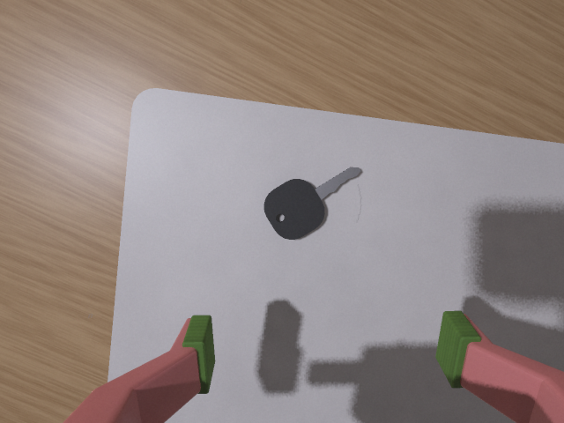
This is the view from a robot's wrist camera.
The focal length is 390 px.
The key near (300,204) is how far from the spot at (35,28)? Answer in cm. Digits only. 14
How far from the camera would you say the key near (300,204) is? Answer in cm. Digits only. 18
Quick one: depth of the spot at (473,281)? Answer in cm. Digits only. 19
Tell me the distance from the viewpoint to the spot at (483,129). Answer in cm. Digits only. 18
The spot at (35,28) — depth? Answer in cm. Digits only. 17
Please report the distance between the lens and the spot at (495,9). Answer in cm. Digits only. 18
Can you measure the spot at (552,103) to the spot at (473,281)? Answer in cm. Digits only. 9
